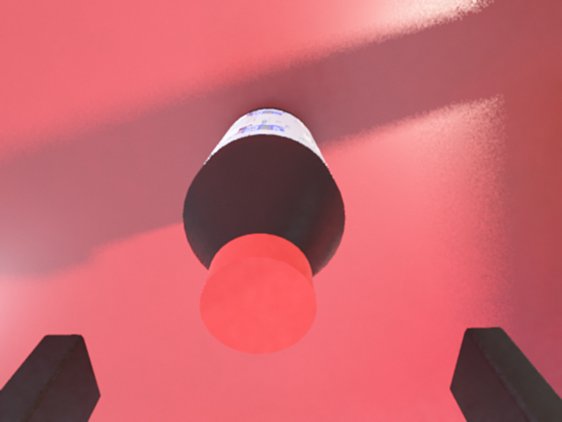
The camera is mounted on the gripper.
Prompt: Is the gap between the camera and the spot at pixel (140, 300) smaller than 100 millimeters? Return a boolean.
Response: false

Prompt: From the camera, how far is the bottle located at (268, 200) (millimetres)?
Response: 111 millimeters

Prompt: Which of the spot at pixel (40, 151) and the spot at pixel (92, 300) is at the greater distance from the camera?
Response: the spot at pixel (92, 300)

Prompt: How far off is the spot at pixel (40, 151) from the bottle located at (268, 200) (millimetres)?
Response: 222 millimeters

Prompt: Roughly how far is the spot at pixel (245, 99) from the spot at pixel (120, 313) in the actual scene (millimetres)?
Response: 210 millimeters

